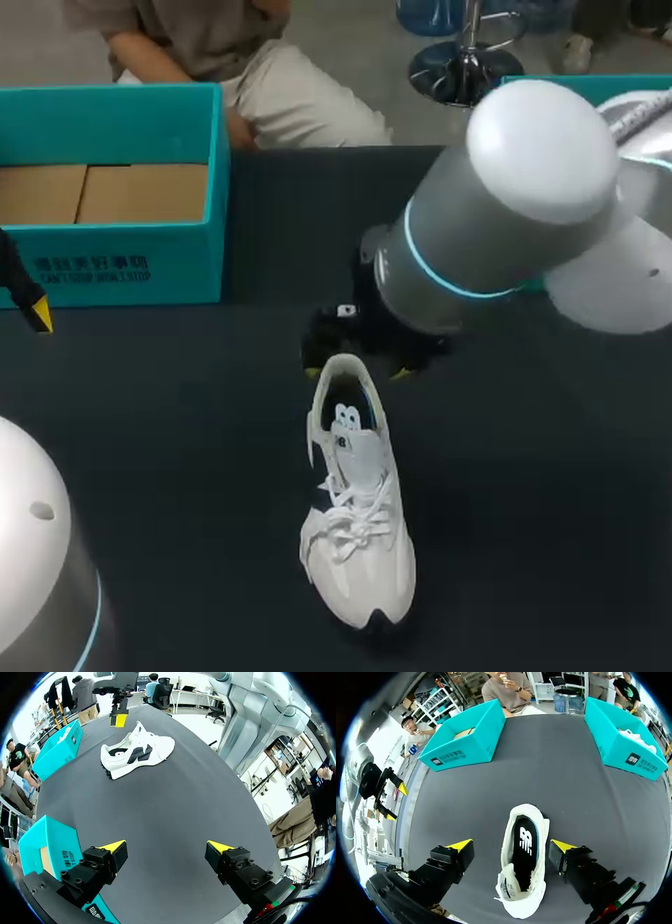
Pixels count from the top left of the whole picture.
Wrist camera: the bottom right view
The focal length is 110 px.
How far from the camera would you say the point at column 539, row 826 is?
around 18.2 cm
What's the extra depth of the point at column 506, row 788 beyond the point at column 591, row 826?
around 10.0 cm
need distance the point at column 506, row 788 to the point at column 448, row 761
around 29.3 cm
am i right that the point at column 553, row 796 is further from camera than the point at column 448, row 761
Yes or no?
no
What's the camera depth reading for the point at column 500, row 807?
around 31.2 cm
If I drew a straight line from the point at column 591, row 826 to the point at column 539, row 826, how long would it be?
around 16.4 cm
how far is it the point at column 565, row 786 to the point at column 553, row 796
around 4.7 cm
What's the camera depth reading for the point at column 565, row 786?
around 28.0 cm
